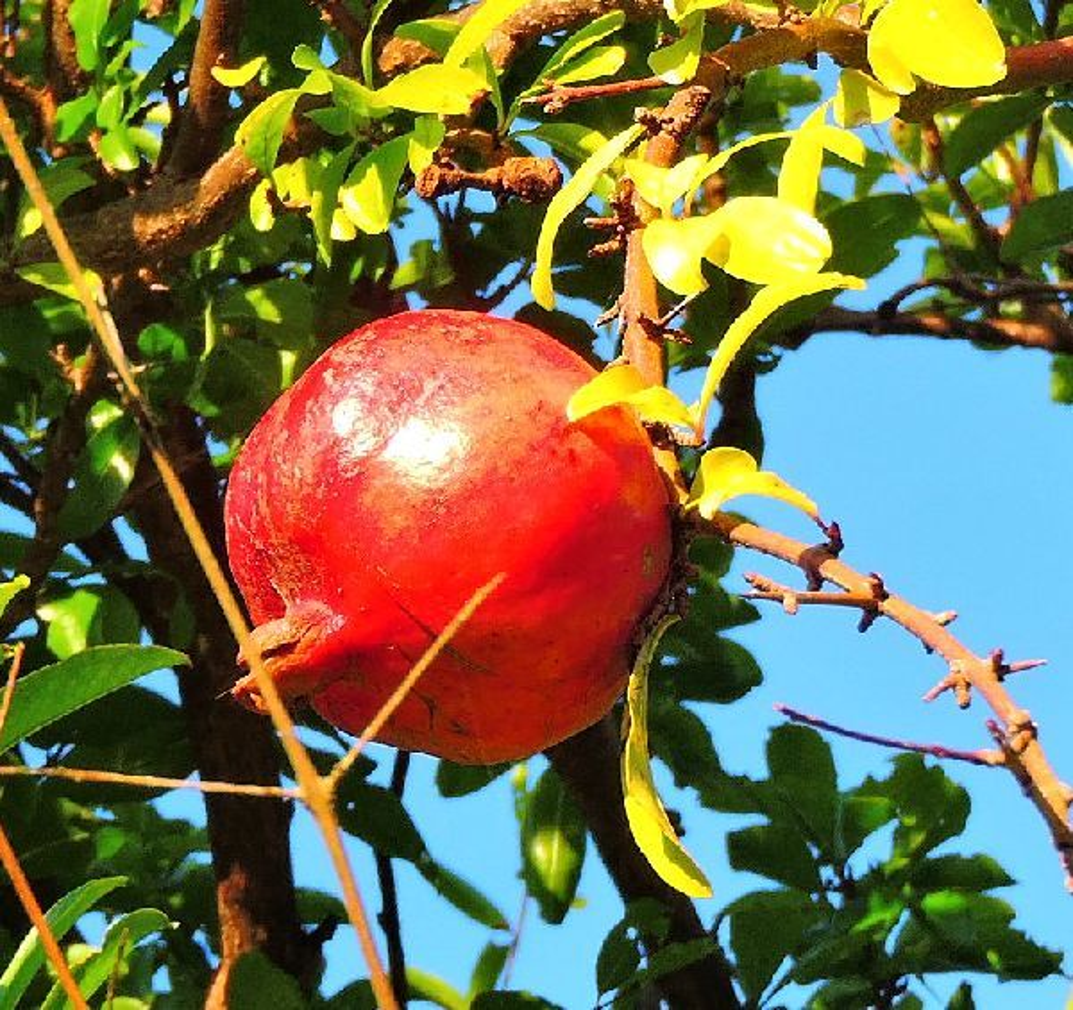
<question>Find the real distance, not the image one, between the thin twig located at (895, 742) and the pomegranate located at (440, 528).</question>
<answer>roughly 9.5 cm</answer>
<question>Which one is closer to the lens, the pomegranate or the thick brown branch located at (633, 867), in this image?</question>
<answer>the pomegranate</answer>
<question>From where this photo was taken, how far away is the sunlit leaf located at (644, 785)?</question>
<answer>roughly 52.7 cm</answer>
